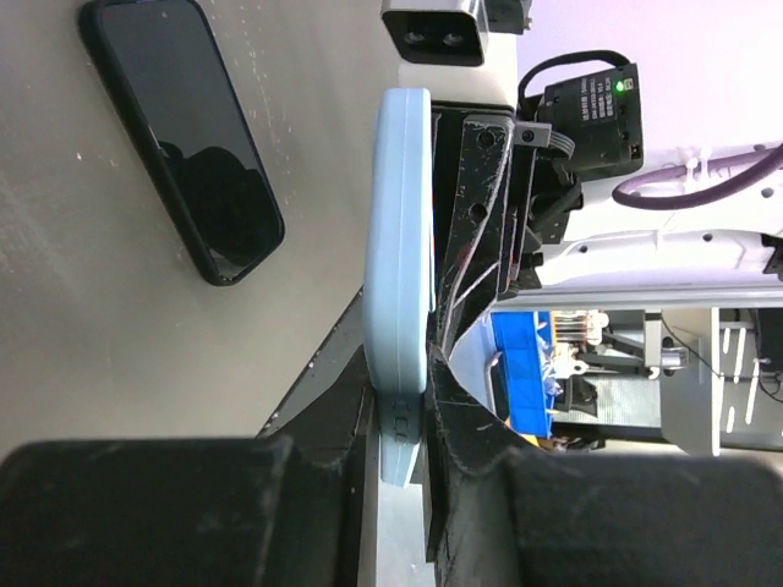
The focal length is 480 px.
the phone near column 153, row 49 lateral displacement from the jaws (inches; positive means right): -4.8
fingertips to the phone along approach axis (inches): 6.3
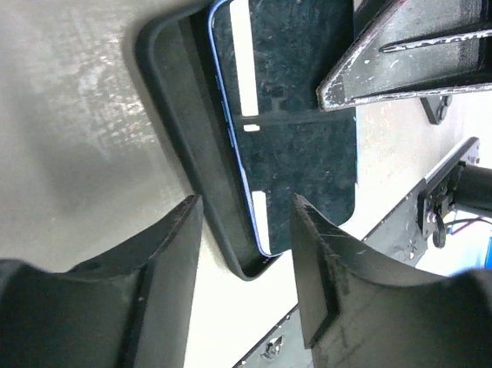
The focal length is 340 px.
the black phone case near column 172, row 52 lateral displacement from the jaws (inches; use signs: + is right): -1.2
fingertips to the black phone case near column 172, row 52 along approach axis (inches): 1.9
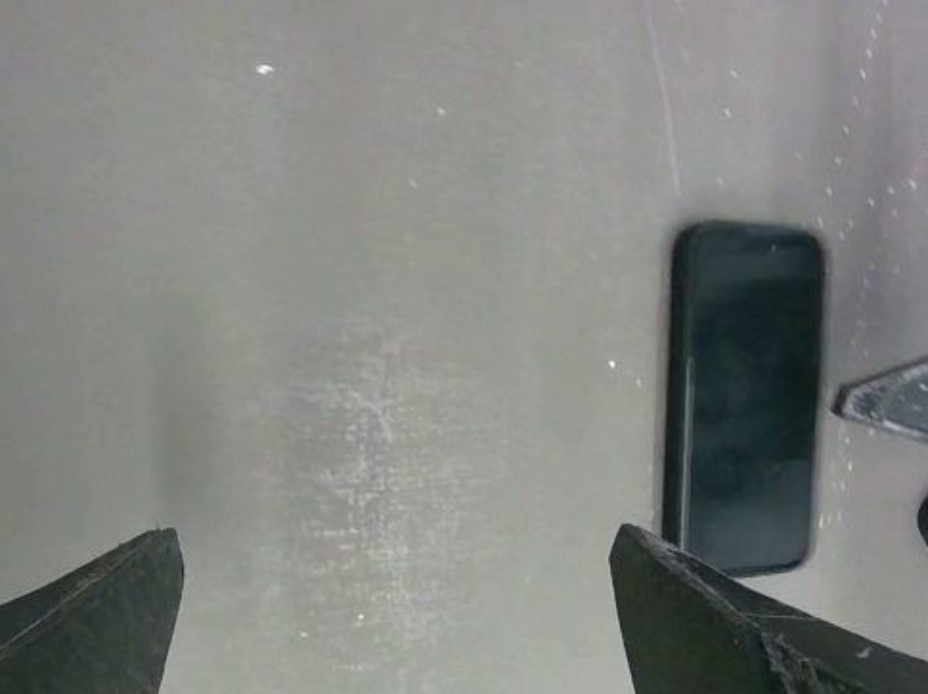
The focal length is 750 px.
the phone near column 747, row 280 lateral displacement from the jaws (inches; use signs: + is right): 5.8
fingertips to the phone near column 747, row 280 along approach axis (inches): 7.0
